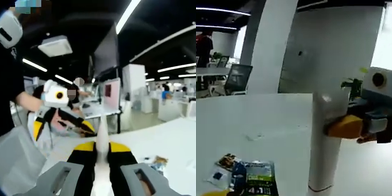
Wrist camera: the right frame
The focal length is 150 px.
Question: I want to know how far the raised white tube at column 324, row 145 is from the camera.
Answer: ~0.6 ft

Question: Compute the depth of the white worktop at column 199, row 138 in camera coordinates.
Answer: ~1.5 ft

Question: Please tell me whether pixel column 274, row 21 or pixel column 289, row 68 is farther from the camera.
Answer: Pixel column 289, row 68

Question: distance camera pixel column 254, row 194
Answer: ~0.9 ft

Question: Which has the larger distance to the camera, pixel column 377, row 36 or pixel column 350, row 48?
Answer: Pixel column 350, row 48

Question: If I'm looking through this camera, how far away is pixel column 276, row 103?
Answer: ~3.2 ft

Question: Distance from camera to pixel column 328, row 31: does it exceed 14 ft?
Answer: No

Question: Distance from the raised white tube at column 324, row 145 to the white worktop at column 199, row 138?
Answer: ~1.6 ft

